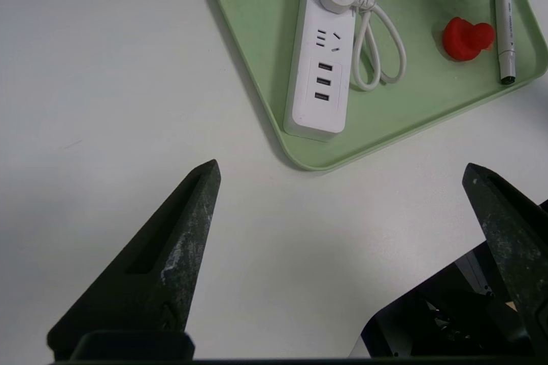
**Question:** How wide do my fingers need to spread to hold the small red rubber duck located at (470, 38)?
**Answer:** 5.1 cm.

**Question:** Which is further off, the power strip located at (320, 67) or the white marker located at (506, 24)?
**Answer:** The white marker.

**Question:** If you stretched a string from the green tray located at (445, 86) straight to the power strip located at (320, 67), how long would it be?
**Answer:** 16.2 cm.

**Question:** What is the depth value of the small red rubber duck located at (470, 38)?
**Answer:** 34.8 cm.

